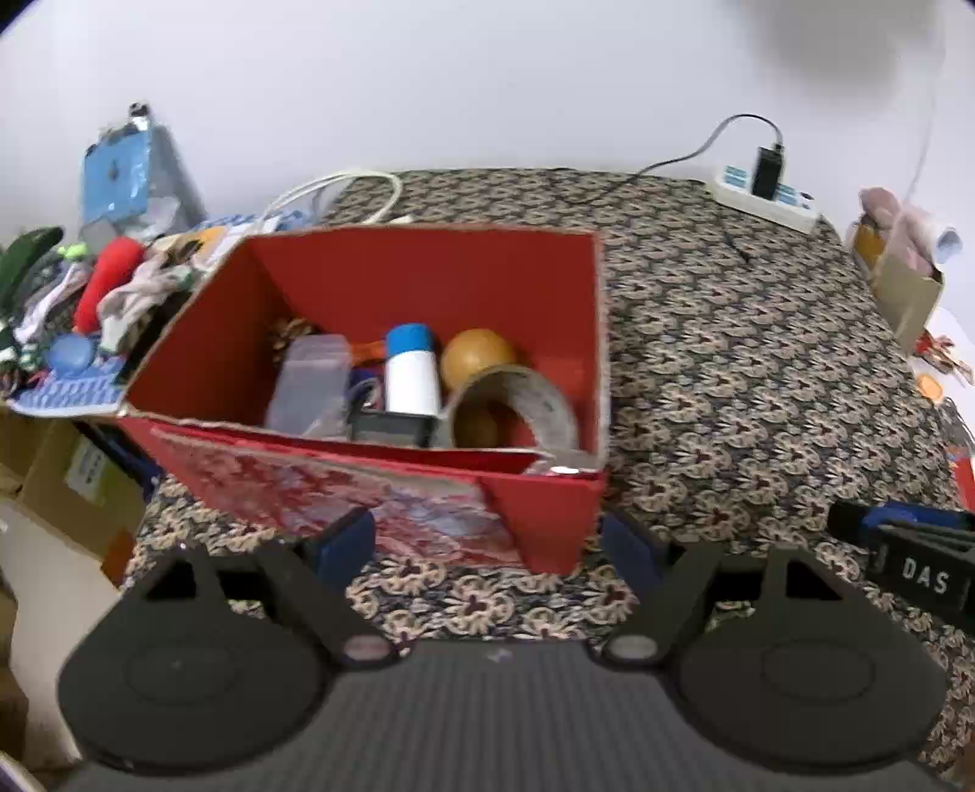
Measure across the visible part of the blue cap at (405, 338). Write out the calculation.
Actual span ≈ 4.0 cm
Edge pixels: (385, 343), (431, 334)
Span in the image = √((431 - 385)² + (343 - 334)²) = 47 px
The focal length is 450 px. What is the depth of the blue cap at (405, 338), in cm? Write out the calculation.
Depth = focal length × actual span / span in the image = 450 × 4.0 / 47 = 38.3 cm
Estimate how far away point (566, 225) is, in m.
0.521
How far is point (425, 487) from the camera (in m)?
0.186
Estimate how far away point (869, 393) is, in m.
0.346
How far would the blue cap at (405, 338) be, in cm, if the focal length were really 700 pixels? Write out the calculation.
Depth = focal length × actual span / span in the image = 700 × 4.0 / 47 = 59.6 cm
